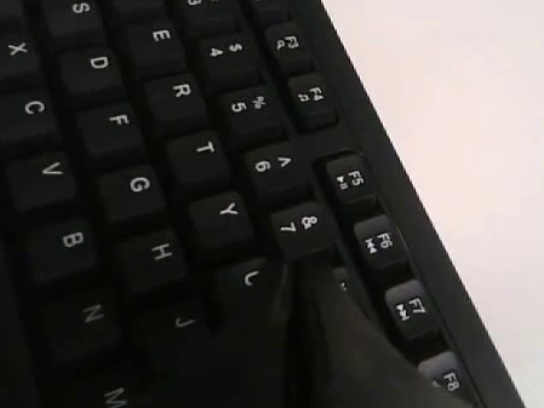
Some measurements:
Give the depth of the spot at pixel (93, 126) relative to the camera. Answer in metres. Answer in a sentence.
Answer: In this image, the depth of the spot at pixel (93, 126) is roughly 0.157 metres.
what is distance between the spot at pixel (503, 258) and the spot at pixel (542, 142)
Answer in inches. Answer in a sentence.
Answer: The vector from the spot at pixel (503, 258) to the spot at pixel (542, 142) has a length of 1.9 inches.
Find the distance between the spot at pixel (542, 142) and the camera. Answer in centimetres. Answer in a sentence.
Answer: Looking through the camera, the spot at pixel (542, 142) is about 21.0 centimetres away.
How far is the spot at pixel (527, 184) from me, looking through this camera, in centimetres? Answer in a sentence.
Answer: The spot at pixel (527, 184) lies at roughly 20.2 centimetres from the camera.
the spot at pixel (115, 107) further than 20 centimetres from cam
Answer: No
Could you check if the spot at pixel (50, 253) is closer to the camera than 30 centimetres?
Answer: Yes
